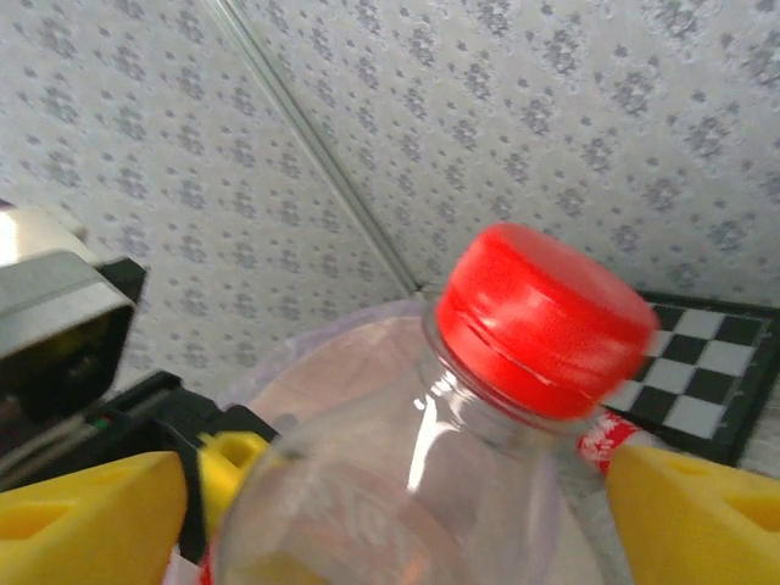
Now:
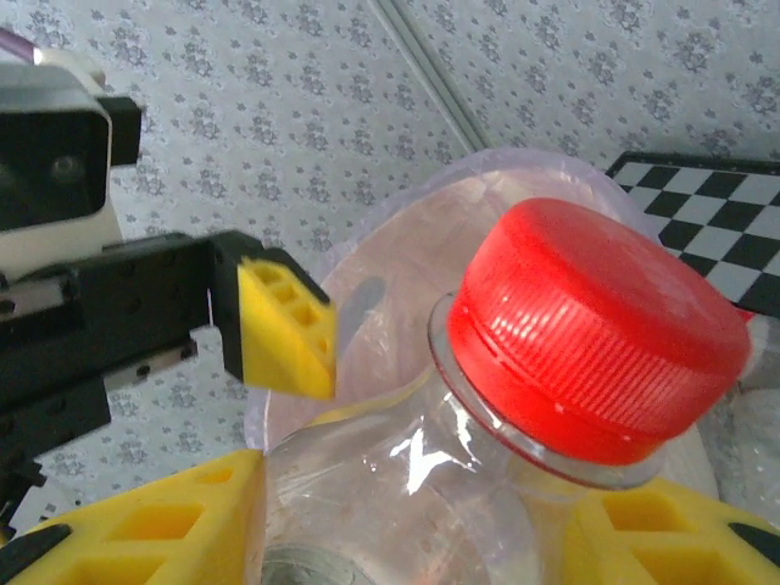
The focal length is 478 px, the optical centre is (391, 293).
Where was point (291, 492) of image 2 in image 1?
moved
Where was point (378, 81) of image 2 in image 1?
[284, 218]
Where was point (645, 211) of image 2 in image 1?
hidden
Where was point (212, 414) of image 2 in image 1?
hidden
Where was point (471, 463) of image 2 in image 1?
moved
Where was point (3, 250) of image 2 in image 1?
out of view
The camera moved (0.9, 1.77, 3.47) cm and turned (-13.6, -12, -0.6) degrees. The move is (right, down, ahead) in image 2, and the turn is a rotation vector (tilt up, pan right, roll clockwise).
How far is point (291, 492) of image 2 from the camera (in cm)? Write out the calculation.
Match in image 1: it moved, so can't triangulate
Estimated depth ≈ 8.1 cm
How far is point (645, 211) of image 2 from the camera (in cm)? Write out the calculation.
Match in image 1: hidden, so can't triangulate
Estimated depth ≈ 58.4 cm
